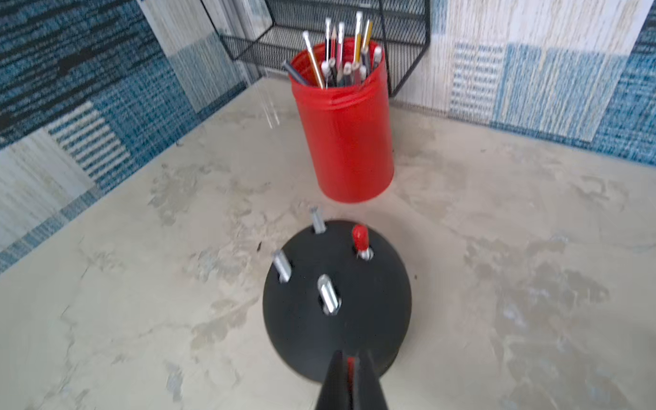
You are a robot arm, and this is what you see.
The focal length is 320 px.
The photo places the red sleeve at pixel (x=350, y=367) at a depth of 9 centimetres.
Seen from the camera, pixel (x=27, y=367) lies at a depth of 36 centimetres.
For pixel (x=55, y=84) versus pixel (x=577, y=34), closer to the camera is pixel (x=577, y=34).
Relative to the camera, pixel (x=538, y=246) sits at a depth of 33 centimetres.
